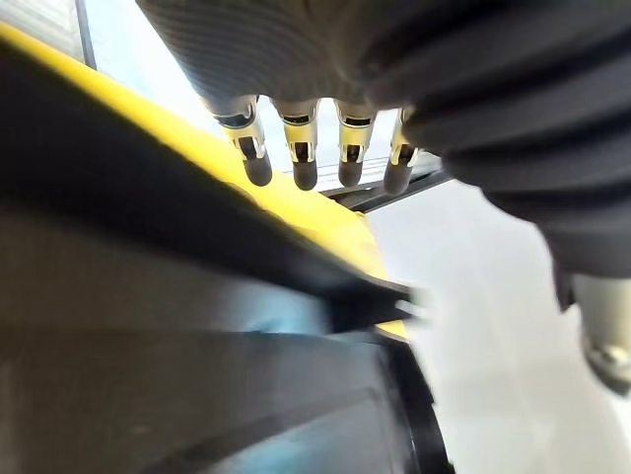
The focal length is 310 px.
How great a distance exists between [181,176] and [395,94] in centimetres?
8.1

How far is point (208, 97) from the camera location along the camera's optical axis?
0.09m

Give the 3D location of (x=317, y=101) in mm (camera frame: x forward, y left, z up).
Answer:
(123, 2, 61)

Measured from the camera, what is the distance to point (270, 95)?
8.7cm

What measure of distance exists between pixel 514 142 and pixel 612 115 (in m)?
0.02

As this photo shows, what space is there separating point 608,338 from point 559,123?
0.15 meters

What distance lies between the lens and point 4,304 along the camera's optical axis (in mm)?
75

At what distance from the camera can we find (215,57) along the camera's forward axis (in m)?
0.07

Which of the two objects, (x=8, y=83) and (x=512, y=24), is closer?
(x=512, y=24)

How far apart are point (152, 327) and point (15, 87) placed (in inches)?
3.11

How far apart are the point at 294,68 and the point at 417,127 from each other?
1.30 inches

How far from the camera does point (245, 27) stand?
0.209 ft

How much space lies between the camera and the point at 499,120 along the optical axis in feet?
0.21

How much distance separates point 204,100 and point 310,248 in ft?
0.26

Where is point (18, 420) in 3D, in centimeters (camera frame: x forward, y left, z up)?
(6.7, 6.7, -3.6)

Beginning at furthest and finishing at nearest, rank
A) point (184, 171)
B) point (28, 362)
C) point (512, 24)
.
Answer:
point (184, 171), point (28, 362), point (512, 24)

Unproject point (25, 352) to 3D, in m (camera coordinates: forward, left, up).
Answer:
(0.073, 0.071, -0.023)

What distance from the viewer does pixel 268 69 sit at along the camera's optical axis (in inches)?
2.99

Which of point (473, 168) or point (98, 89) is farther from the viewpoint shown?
point (98, 89)

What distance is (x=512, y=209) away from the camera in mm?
102

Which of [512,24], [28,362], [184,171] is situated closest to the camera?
[512,24]

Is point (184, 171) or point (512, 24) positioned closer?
point (512, 24)

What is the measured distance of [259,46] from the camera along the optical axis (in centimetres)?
6.9
